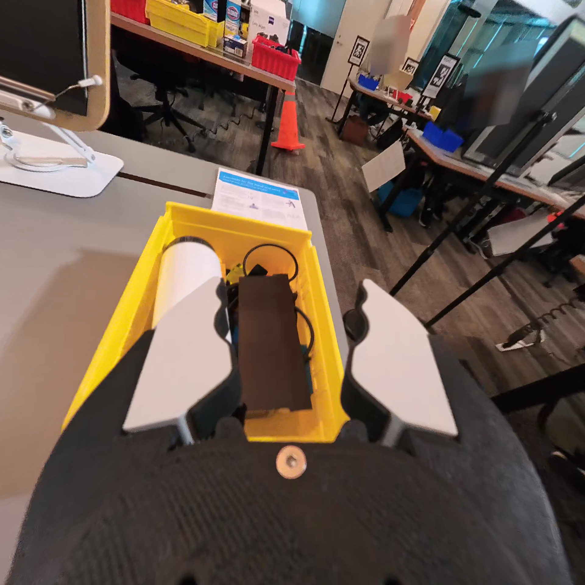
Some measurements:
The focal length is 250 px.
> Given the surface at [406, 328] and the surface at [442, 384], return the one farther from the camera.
the surface at [406, 328]
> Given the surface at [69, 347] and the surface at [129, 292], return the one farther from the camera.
the surface at [69, 347]
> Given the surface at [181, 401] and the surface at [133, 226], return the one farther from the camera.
the surface at [133, 226]
